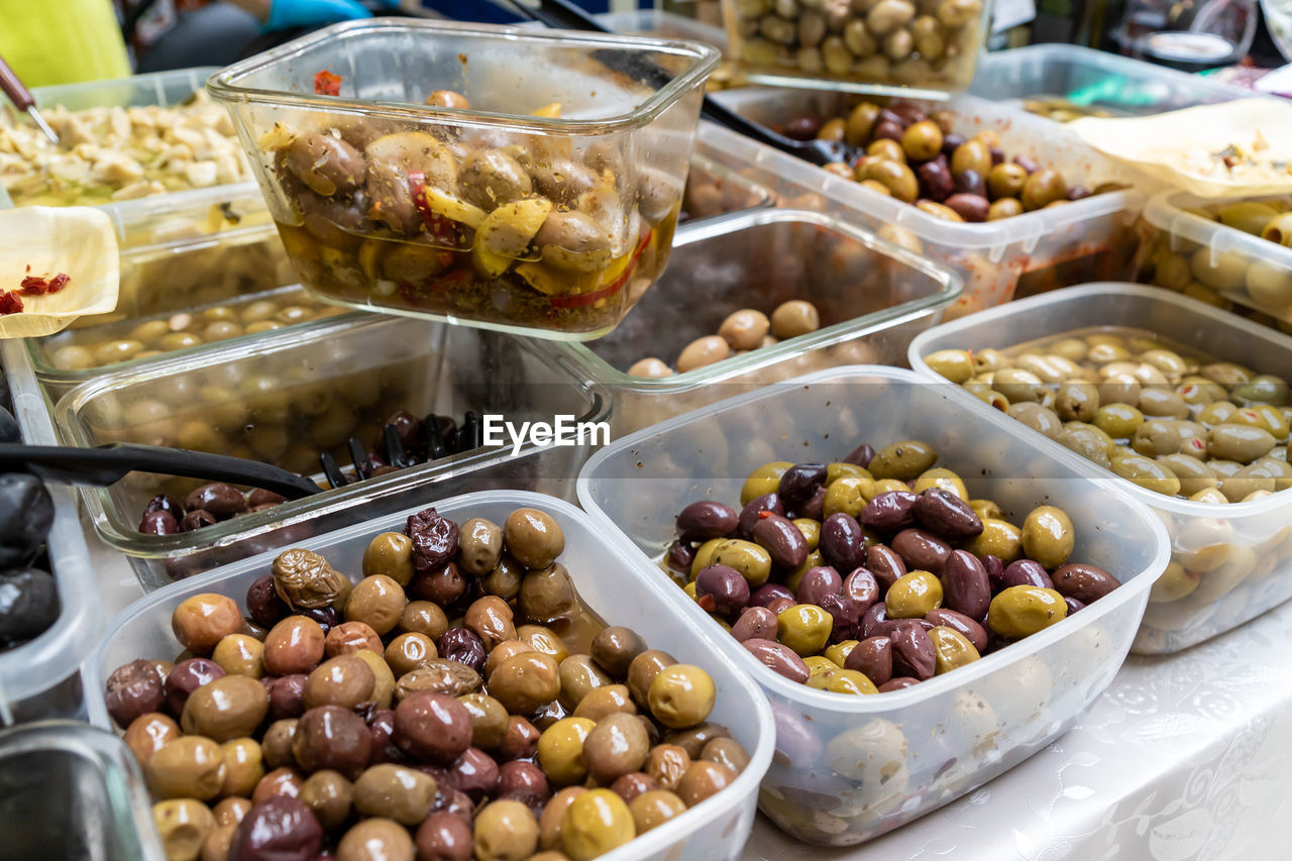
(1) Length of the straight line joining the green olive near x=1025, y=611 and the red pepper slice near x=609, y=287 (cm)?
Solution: approximately 21.6 cm
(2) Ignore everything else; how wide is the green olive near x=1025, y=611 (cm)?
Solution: approximately 2.0 cm
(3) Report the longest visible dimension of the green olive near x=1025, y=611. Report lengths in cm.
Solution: approximately 3.1 cm
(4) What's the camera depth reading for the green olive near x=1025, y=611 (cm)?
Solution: approximately 53.9 cm
